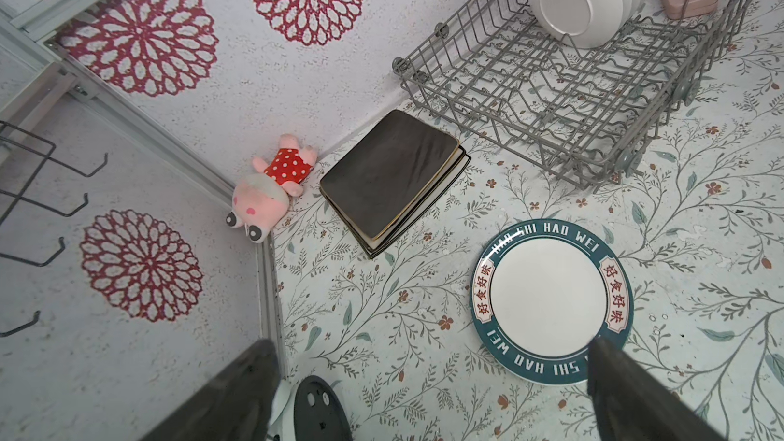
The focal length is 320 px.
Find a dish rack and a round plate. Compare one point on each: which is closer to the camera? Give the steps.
Dish rack: at (571, 107), depth ≈ 53.2 cm
Round plate: at (548, 282), depth ≈ 39.3 cm
Compare the depths: 39.3 < 53.2
Answer: round plate
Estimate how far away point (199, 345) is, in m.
0.46
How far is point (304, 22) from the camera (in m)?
0.62
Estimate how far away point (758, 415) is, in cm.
27.6
